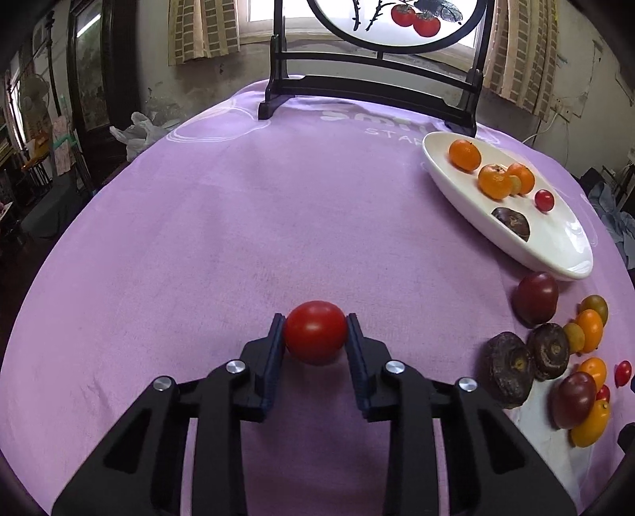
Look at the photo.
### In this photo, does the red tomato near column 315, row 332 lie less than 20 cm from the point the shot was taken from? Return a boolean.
true

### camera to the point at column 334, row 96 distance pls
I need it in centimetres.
The camera is 35.2 cm from the point at column 334, row 96.

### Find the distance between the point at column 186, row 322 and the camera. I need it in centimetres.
It's 12.3 cm away.

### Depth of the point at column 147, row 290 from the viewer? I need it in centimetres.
13.1 cm or so.

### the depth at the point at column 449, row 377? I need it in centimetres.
That's 11.0 cm.

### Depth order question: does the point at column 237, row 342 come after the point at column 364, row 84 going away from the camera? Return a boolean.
false

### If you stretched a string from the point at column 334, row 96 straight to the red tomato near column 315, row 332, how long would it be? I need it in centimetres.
I'd say 40.4 cm.

